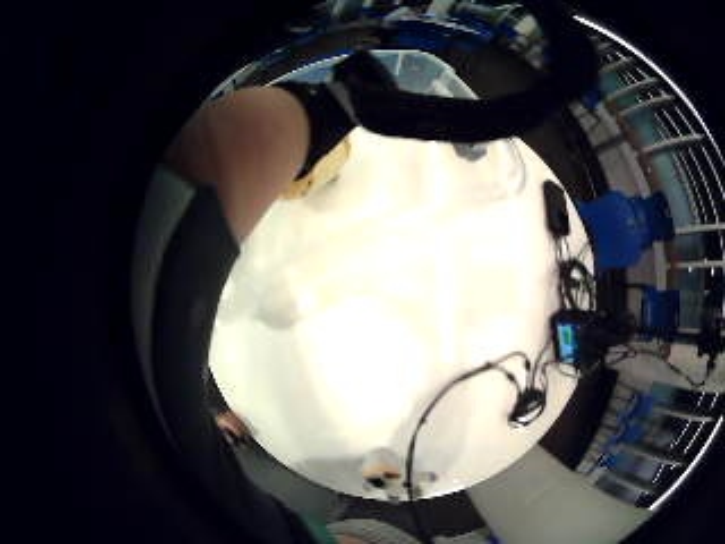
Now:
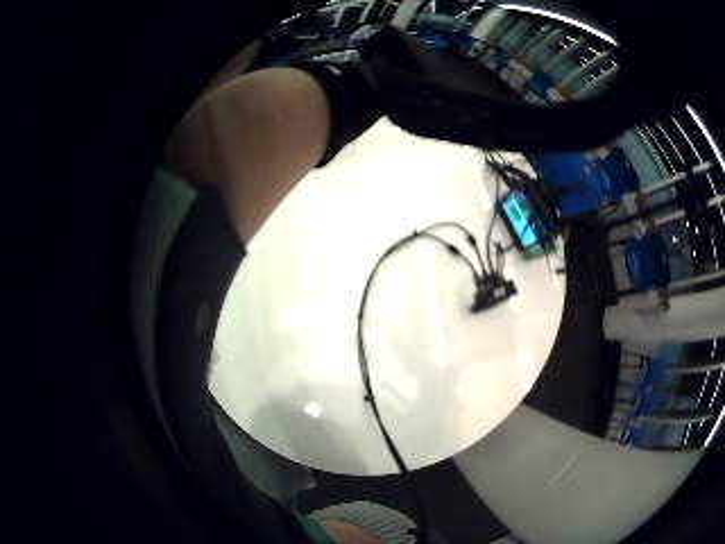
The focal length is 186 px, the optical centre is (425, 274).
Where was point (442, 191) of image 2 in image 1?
[513, 319]
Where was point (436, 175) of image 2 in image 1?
[510, 298]
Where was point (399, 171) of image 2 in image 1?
[475, 299]
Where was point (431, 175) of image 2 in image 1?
[506, 299]
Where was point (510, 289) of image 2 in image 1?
[541, 400]
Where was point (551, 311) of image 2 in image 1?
[564, 399]
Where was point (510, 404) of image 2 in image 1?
[514, 459]
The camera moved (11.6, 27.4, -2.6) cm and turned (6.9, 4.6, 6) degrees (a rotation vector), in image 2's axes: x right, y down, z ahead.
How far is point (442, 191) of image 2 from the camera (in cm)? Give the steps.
Match in image 1: (513, 319)
Lens distortion: too large to triangulate
Depth by eye ≈ 34.9 cm
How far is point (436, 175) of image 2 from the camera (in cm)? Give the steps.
Match in image 1: (510, 298)
Lens distortion: too large to triangulate
Depth by eye ≈ 35.3 cm
